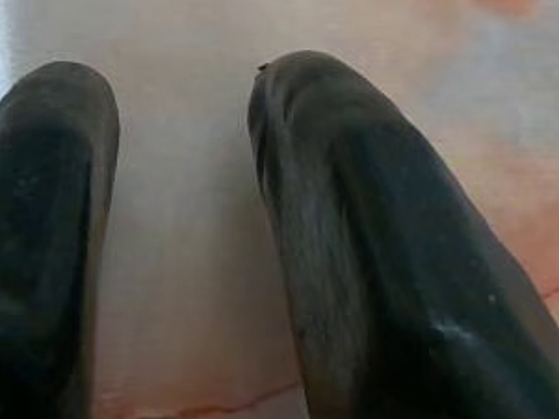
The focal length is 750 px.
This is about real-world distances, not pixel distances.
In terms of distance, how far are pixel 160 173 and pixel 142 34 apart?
27 millimetres

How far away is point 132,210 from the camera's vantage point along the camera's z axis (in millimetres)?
113

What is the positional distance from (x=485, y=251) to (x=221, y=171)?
58 mm

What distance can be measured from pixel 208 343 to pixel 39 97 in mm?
43

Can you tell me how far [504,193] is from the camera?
0.142 metres

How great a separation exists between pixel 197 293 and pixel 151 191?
0.057ft

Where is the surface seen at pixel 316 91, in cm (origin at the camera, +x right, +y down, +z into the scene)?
(0.5, -1.6, 10.2)

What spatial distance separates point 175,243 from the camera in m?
0.113

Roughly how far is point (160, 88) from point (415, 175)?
0.200ft

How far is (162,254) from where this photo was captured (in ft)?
0.367

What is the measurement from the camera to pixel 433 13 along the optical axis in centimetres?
15.3

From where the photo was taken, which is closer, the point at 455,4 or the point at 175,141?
the point at 175,141

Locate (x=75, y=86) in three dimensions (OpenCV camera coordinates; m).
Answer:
(-0.030, -0.018, 0.105)

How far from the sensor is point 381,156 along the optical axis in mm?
78

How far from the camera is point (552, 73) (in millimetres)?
159

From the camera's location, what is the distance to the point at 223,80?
5.09 inches

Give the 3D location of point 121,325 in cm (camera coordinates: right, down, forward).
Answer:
(-2.3, 1.7, 10.6)

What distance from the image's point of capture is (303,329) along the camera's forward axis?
10.0 centimetres
